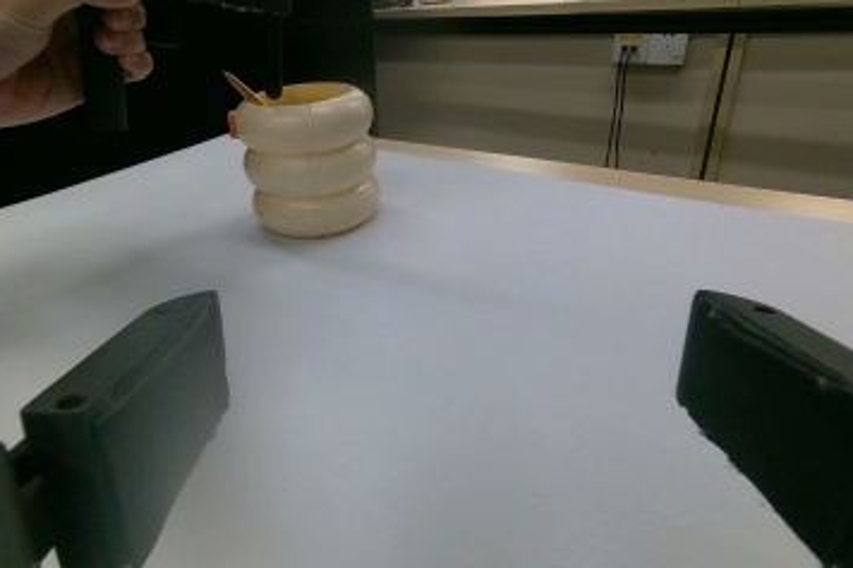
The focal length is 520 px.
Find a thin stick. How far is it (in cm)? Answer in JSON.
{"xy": [250, 94], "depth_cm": 37.5}
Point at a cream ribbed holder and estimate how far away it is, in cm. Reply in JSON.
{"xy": [310, 147], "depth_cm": 35.8}
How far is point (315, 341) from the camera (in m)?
0.29
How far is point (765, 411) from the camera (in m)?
0.07
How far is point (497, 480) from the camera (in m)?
0.20
